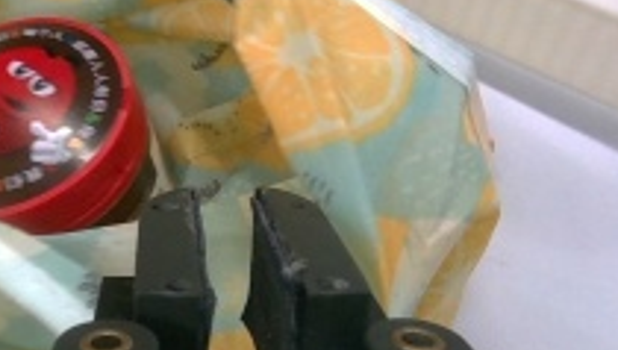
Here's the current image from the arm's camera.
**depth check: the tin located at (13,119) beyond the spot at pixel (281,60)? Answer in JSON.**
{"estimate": true}

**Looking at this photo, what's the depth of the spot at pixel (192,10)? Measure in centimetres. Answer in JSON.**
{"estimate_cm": 19.6}

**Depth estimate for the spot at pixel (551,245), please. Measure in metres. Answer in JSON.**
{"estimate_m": 0.207}

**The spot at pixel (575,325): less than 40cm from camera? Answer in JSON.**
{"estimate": true}

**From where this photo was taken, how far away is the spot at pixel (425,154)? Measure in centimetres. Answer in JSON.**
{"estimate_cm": 12.2}

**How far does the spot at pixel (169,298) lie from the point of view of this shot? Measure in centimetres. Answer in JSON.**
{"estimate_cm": 7.3}

